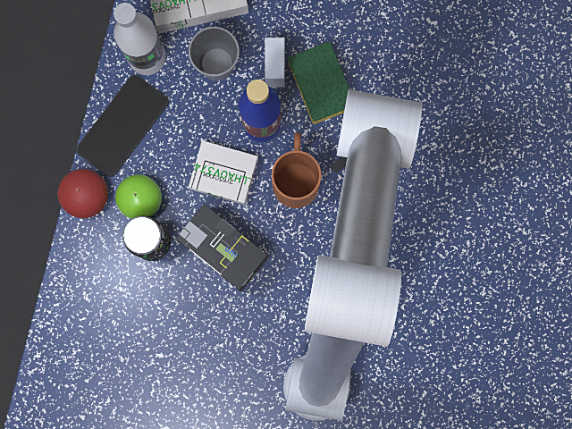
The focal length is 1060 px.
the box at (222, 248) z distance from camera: 5.2 ft
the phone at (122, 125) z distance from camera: 5.5 ft
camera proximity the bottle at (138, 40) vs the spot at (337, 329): the spot at (337, 329)
